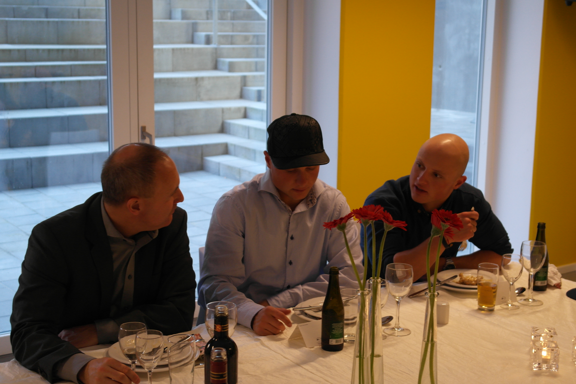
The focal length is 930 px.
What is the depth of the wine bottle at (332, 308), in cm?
254.3
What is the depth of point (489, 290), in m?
2.900
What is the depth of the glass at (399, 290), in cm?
270.6
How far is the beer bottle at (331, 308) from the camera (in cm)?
254.3
